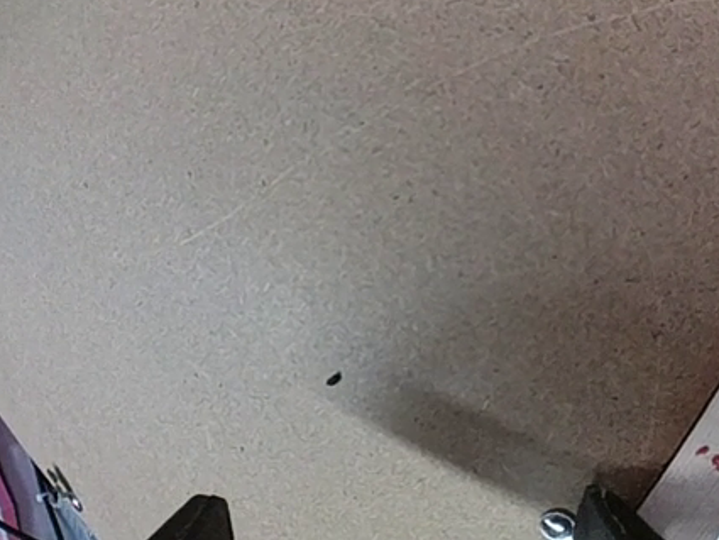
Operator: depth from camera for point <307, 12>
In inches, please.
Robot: That's 4.2 in.
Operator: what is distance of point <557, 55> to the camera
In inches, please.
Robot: Roughly 3.2 in.
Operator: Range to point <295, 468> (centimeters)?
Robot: Its depth is about 13.3 cm.
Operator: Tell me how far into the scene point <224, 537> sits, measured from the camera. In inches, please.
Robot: Estimated at 3.8 in.
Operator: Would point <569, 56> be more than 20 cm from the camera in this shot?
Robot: no
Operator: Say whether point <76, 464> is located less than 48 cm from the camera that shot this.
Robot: yes
